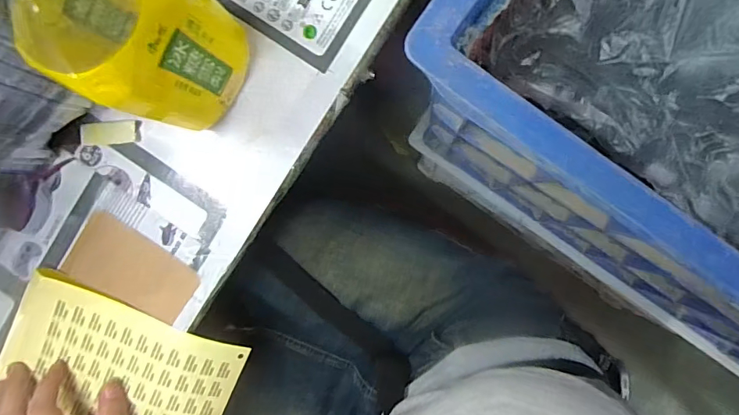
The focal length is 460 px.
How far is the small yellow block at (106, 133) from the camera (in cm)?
39.9
